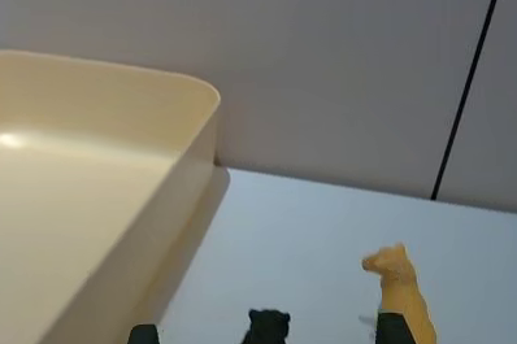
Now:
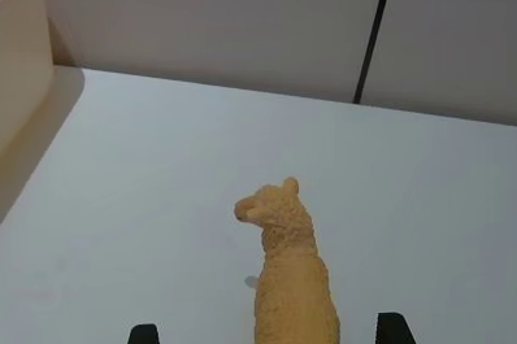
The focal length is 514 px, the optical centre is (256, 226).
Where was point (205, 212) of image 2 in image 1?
[326, 270]
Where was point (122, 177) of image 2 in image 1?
[266, 244]
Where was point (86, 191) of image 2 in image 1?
[242, 252]
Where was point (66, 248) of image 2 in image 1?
[233, 288]
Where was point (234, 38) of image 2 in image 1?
[342, 149]
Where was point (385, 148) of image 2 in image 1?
[457, 233]
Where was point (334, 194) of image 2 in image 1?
[419, 263]
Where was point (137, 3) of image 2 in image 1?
[273, 124]
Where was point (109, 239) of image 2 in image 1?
[261, 284]
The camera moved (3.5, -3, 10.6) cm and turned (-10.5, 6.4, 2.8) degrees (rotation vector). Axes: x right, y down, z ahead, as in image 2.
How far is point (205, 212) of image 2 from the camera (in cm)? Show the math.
Same point in image 1: (326, 270)
Lens distortion: small
Without the rotation = (326, 270) rotated by (10.5, -6.4, -2.8) degrees = (268, 173)
Shift in x = 268 − 205 = 63 px
Pixels from centre = 268 − 256 = 12 px
Depth = (focal length × move right − pixels from centre × move ahead) ÷ shift = (514 × 3.5 − 12 × 10.6) ÷ 63 = (1799 − 127.2) ÷ 63 = 1671.8 ÷ 63 = 26.5 cm
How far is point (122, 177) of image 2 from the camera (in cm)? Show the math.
Same point in image 1: (266, 244)
Lens distortion: small
Without the rotation = (266, 244) rotated by (10.5, -6.4, -2.8) degrees = (207, 150)
Shift in x = 207 − 122 = 85 px
Pixels from centre = 207 − 256 = -49 px
Depth = (focal length × move right − pixels from centre × move ahead) ÷ shift = (514 × 3.5 − (-49) × 10.6) ÷ 85 = (1799 − (-519.4)) ÷ 85 = 2318.4 ÷ 85 = 27.3 cm
